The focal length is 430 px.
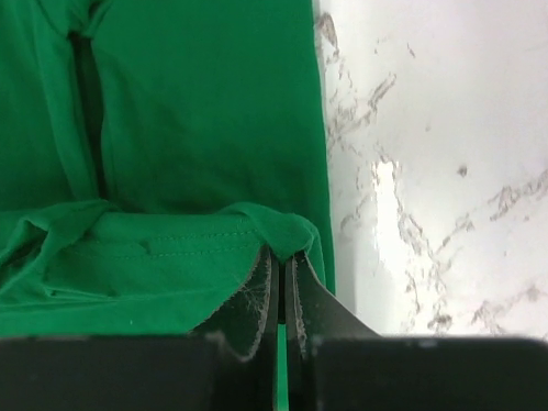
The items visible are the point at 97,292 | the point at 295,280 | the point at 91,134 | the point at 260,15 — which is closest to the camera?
the point at 295,280

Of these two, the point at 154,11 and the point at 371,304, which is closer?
the point at 154,11

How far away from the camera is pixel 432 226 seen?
21.8 centimetres

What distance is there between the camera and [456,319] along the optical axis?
22.8 centimetres

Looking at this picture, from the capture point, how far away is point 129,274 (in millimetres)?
163

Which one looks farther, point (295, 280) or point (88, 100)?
point (88, 100)

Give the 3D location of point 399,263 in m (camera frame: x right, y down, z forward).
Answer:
(0.066, 0.030, 0.224)

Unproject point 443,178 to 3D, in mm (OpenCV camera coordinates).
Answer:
(85, -14, 212)

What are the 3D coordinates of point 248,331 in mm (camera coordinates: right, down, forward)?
(-5, 23, 80)

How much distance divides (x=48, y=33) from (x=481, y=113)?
0.209 m

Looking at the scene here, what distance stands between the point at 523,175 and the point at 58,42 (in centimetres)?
23.4

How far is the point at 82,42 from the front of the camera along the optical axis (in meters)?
0.208

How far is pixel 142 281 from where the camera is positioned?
163mm

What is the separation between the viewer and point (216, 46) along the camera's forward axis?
201 millimetres

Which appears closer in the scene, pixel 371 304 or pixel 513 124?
pixel 513 124

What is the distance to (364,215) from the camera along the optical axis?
220 mm

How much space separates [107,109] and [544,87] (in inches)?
8.30

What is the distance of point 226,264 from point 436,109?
0.128 meters

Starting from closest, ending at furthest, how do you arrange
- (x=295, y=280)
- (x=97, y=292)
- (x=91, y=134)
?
(x=295, y=280), (x=97, y=292), (x=91, y=134)

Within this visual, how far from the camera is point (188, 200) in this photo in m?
0.218

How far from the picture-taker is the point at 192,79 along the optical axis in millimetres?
205

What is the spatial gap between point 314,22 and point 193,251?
0.404 ft

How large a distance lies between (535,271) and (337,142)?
0.405ft
